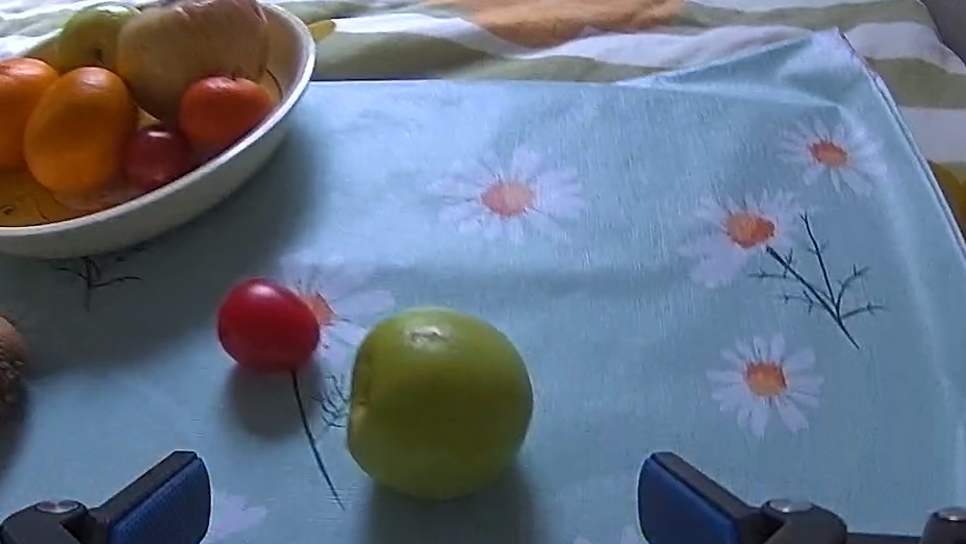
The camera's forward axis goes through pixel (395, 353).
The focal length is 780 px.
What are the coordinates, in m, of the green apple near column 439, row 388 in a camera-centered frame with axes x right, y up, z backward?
[0.006, -0.028, -0.199]
